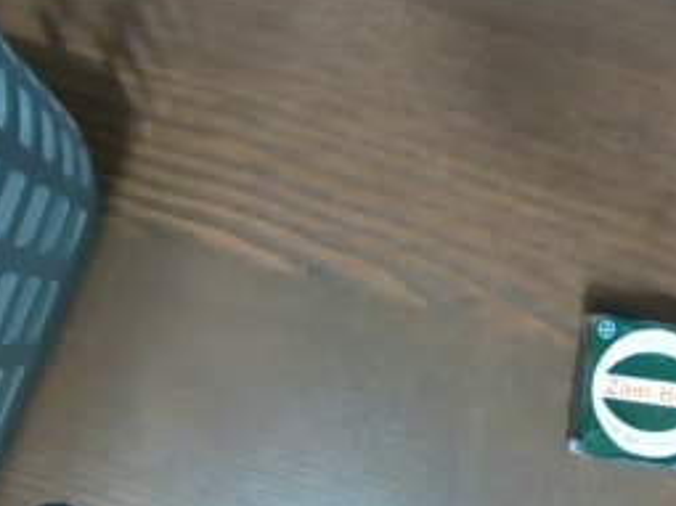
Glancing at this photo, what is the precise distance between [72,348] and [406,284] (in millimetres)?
157

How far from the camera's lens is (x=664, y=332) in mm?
370

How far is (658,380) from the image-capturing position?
0.37 metres

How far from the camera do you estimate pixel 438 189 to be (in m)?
0.42

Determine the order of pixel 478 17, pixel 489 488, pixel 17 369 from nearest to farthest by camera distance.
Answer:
pixel 17 369
pixel 489 488
pixel 478 17

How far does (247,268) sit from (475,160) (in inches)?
4.75

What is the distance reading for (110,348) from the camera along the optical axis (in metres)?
0.42

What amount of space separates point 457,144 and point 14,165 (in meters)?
0.20

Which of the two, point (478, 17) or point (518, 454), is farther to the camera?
point (478, 17)

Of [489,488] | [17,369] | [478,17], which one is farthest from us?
[478,17]

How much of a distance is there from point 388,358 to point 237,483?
8.9cm

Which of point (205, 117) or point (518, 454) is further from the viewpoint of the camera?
point (205, 117)

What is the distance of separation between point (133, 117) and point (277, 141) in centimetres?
7.0

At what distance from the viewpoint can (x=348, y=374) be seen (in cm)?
40.9

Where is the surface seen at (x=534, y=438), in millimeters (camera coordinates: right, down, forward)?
(92, 87, 394)

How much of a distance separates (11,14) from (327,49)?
0.15m

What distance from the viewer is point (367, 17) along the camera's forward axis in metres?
0.43

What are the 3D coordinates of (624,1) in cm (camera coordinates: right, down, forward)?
(14.5, -12.8, 41.9)

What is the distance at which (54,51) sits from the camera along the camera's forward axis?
0.45 metres

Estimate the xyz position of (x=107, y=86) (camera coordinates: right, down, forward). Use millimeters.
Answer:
(-109, -81, 444)

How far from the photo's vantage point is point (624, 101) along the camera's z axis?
412mm

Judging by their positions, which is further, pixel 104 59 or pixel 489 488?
pixel 104 59

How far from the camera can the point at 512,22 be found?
425 mm
